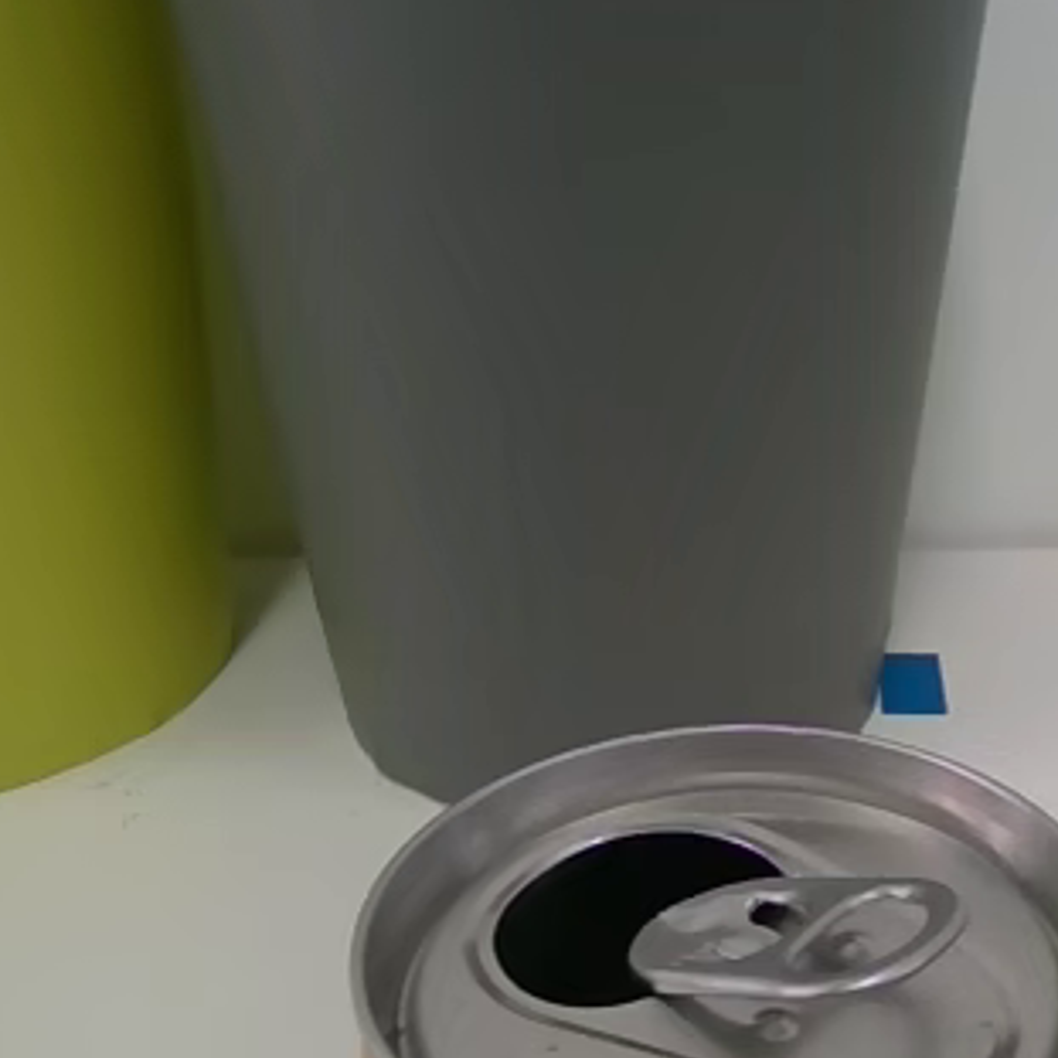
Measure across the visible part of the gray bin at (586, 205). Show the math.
True span ≈ 16.6 cm
Edges: (244, 278), (962, 156)
Apparent span = √((962 - 244)² + (278 - 156)²) = 728 px
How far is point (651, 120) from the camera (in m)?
0.252
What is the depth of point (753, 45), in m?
0.250
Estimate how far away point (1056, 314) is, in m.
0.458
